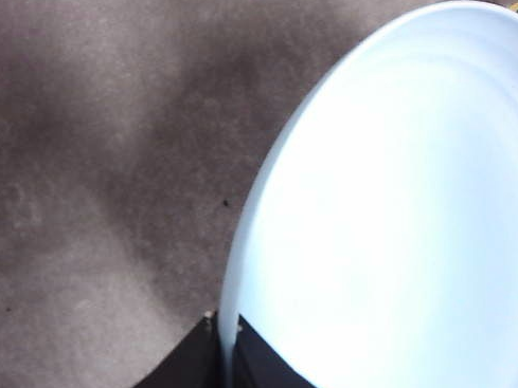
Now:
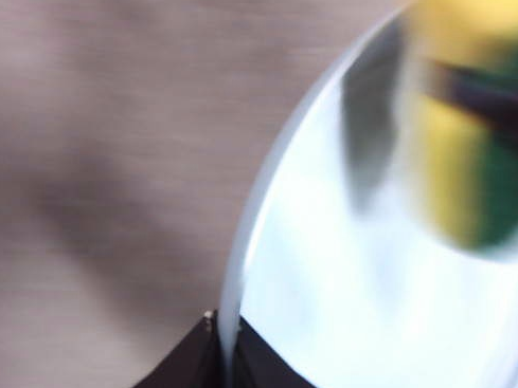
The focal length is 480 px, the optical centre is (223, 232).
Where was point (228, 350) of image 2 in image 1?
on the gripper
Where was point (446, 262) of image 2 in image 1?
out of view
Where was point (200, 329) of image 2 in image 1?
on the gripper
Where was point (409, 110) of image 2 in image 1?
out of view
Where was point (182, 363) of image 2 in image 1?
on the gripper
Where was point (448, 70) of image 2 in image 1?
out of view
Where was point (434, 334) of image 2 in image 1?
out of view
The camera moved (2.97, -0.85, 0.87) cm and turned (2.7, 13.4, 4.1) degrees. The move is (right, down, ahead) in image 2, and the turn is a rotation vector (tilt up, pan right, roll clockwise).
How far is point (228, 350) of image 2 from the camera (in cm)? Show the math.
Same point in image 1: it moves with the camera, so can't triangulate
Depth ~ 11.3 cm
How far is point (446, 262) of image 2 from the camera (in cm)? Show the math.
Same point in image 1: out of view, so can't triangulate
Depth ~ 19.1 cm
